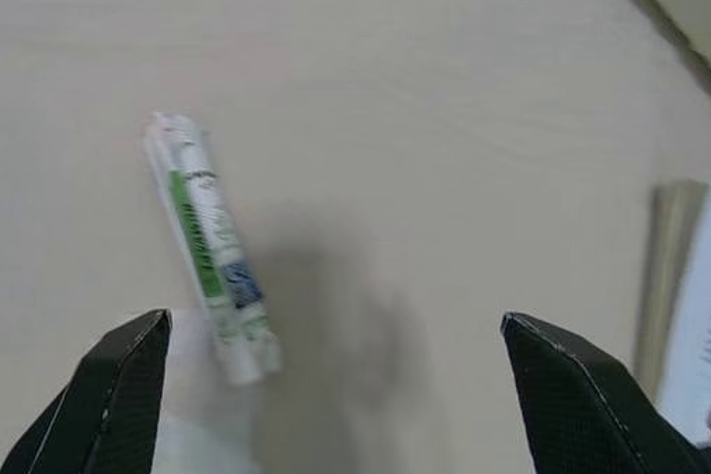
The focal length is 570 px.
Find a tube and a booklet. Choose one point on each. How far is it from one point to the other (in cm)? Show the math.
Tube: at (211, 246), depth ≈ 26.9 cm
Booklet: at (706, 349), depth ≈ 25.2 cm
Offset across the image ≈ 22.8 cm
Depth offset = 26.9 − 25.2 = 1.7 cm
Straight-line distance = √(offset across the image² + depth offset²) = √(22.8² + 1.7²) = 22.9 cm
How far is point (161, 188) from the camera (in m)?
0.289
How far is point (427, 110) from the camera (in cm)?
30.1
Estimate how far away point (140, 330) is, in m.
0.097
